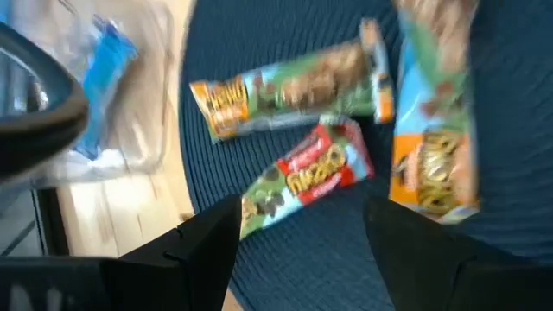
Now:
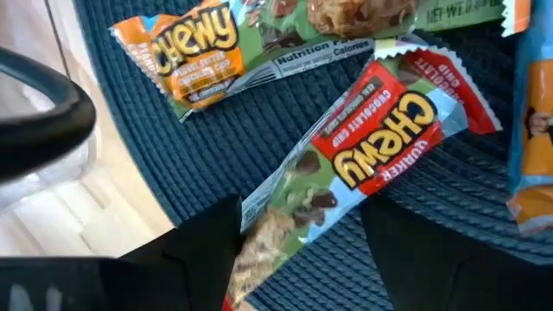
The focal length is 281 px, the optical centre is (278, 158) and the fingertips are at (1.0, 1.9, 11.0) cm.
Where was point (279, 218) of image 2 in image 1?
[249, 205]
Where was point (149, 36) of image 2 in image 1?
[208, 94]
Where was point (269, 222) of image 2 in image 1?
[243, 208]
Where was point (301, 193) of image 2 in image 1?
[264, 192]
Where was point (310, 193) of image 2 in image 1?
[270, 193]
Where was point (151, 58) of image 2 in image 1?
[205, 104]
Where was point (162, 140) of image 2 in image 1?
[202, 154]
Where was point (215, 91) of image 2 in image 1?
[234, 128]
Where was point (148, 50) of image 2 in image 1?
[205, 99]
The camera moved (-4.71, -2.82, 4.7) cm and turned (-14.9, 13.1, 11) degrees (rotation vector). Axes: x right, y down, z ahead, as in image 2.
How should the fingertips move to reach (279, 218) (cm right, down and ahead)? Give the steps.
In image 1: (249, 205)
Lens distortion: small
With the camera's turn undone = (249, 205) rotated by (14.9, -13.1, -11) degrees = (185, 143)
Shift in x = 185 − 279 = -94 px
Pixels from centre = 185 − 278 = -93 px
Depth = (focal length × move right − pixels from centre × move ahead) / shift = (281 × (-4.71) − (-93) × 4.7) / (-94) = (-1323.51 − (-437.1)) / (-94) = -886.41 / (-94) = 9.4 cm
Right of the camera = (x − centre x) × depth / focal length = (279 − 278) × 9.4 / 281 = 0.0 cm
Down from the camera = (y − centre y) × depth / focal length = (218 − 158) × 9.4 / 281 = 2.0 cm
Offset = (right, down, depth) − fingertips = (0.0, 2.0, 9.4) − (1.0, 1.9, 11.0) = (-1.0, 0.1, -1.6) cm
Would closing now pinch that exact spot? yes
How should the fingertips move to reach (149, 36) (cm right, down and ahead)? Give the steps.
In image 1: (208, 94)
Lens distortion: small
With the camera's turn undone = (208, 94) rotated by (14.9, -13.1, -11) degrees = (101, 25)
Shift in x = 101 − 149 = -48 px
Pixels from centre = 101 − 278 = -177 px
Depth = (focal length × move right − pixels from centre × move ahead) / shift = (281 × (-4.71) − (-177) × 4.7) / (-48) = (-1323.51 − (-831.9)) / (-48) = -491.61 / (-48) = 10.2 cm
Right of the camera = (x − centre x) × depth / focal length = (149 − 278) × 10.2 / 281 = -4.7 cm
Down from the camera = (y − centre y) × depth / focal length = (36 − 158) × 10.2 / 281 = -4.4 cm
Offset = (right, down, depth) − fingertips = (-4.7, -4.4, 10.2) − (1.0, 1.9, 11.0) = (-5.7, -6.3, -0.8) cm
Would closing now pinch that exact spot? no
